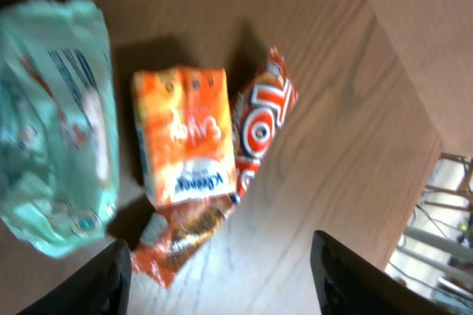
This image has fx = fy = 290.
From the tips of the fingers, how far is it to the green packet at pixel column 38, row 48? I need it in cm.
Answer: 10.2
How far in front of the end effector tip, along its axis, is the orange snack packet at pixel column 182, row 108? I need it in cm.
Answer: 7.9
Hey, is the glossy red snack packet at pixel column 184, row 223 within 5.9 centimetres of your fingertips right now? Answer yes or no.
Answer: no
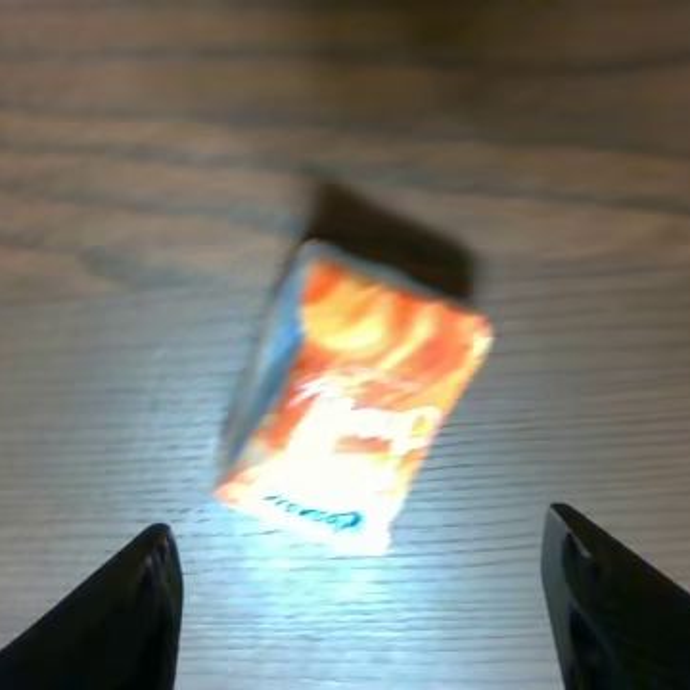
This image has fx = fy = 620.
From the tips of the fingers, how far is it to the orange snack packet at pixel column 374, row 347? I need it in cm.
Answer: 6.7
